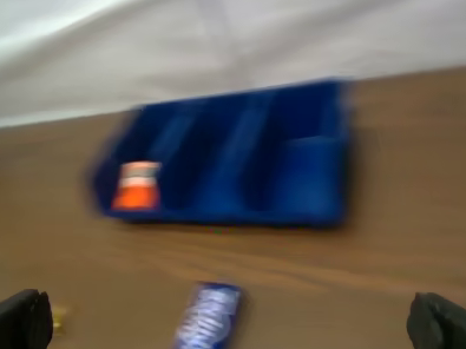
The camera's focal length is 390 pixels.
Q1. My camera shows the blue candy at (209, 326); should I move up or down in this frame to point straight at it?
A. down B. up
A1. A. down

Q2. sideways offset the blue candy at (209, 326) vs gripper
A. left: 24 millimetres B. right: 24 millimetres
A2. A. left: 24 millimetres

Q3. After a 90 millimetres push forward along its pointing axis, is the end effector still shy of the blue candy at (209, 326)?
A. Yes B. No
A3. A. Yes

